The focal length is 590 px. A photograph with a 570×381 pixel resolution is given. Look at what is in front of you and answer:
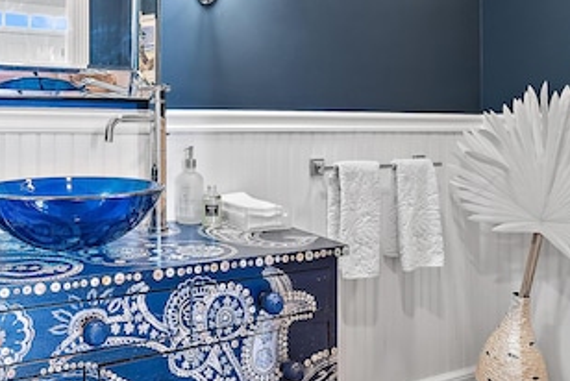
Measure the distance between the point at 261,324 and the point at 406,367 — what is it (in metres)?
1.14

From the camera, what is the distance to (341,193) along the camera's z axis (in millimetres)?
2028

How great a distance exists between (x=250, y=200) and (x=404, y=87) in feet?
2.91

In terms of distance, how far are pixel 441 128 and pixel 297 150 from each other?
69cm

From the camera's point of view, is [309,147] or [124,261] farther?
[309,147]

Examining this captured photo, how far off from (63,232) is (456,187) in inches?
63.7

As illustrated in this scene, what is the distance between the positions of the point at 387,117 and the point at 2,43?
1381 mm

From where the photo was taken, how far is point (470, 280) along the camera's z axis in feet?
8.37

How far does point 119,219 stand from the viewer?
1294 mm

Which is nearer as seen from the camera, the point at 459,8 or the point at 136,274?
the point at 136,274

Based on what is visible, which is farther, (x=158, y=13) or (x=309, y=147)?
(x=309, y=147)

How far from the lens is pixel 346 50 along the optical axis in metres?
2.16

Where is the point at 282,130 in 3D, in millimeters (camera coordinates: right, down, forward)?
(-16, -207, 2019)

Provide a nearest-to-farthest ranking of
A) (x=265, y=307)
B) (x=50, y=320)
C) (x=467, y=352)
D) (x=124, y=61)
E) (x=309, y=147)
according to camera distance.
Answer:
(x=50, y=320)
(x=265, y=307)
(x=124, y=61)
(x=309, y=147)
(x=467, y=352)

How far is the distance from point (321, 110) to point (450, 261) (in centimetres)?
84

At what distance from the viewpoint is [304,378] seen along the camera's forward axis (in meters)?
1.52

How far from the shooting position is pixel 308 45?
2065 mm

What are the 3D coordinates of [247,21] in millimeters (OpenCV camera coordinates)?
(-127, -559, 1914)

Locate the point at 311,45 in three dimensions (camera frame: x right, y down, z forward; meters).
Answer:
(0.09, -0.51, 2.07)

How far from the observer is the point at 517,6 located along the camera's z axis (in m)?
2.39

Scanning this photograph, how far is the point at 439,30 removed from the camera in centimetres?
241

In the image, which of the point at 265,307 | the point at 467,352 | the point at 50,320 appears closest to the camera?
the point at 50,320

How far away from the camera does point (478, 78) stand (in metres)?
2.55
